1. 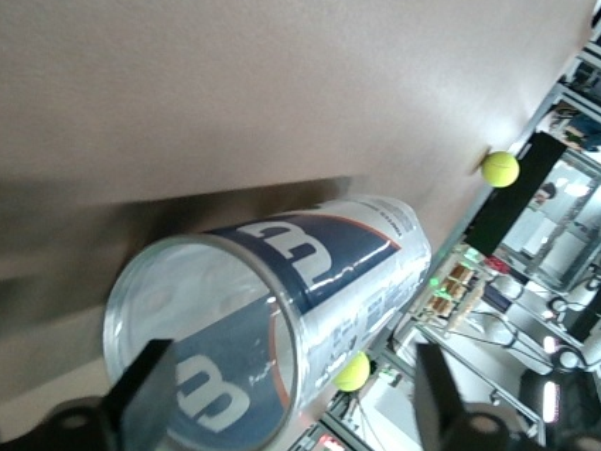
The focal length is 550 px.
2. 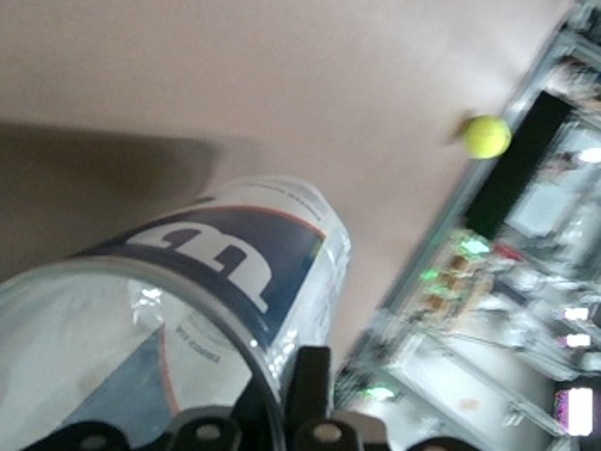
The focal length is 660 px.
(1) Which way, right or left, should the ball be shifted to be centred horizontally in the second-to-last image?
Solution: Left.
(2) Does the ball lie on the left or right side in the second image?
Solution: Right.
